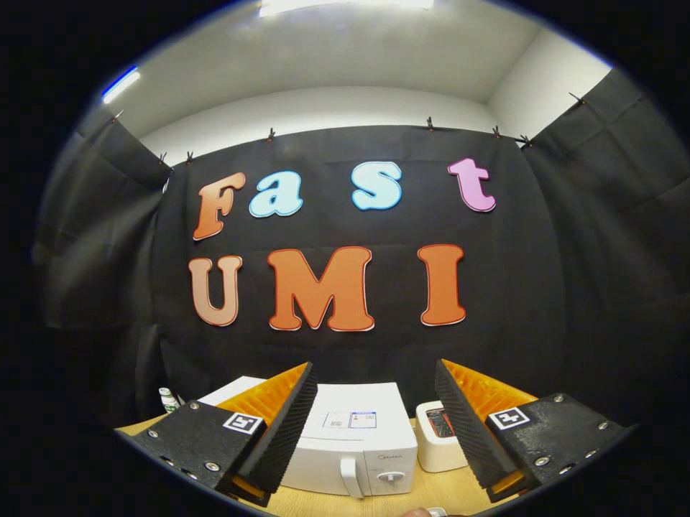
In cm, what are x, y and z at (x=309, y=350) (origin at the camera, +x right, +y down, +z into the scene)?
(-11.6, 32.4, 67.1)

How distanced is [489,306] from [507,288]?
0.10 m

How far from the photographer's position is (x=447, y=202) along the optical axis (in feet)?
2.45

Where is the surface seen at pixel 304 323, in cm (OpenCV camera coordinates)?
(-12.9, 22.7, 69.4)

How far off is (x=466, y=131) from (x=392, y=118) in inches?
36.92

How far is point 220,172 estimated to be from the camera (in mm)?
933

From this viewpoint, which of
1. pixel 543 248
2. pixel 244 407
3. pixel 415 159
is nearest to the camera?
pixel 244 407

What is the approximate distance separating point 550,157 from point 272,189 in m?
1.27

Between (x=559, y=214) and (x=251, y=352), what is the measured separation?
1.32 metres

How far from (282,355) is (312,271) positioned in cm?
32.6

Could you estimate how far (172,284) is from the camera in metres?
0.81

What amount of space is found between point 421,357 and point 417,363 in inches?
1.01

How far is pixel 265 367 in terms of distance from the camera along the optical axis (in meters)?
0.68

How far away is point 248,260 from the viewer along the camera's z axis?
0.78 metres

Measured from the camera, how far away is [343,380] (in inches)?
24.72

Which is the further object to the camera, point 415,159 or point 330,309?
point 415,159

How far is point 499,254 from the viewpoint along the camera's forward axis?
67.2 centimetres

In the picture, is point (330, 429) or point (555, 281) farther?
point (555, 281)

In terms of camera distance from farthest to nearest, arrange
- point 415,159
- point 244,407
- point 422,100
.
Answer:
1. point 422,100
2. point 415,159
3. point 244,407

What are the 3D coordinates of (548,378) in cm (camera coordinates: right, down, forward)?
(72.4, 49.8, 49.3)

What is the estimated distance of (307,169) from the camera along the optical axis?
2.804 ft

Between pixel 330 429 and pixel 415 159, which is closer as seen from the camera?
pixel 330 429

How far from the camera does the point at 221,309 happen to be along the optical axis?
2.472 ft
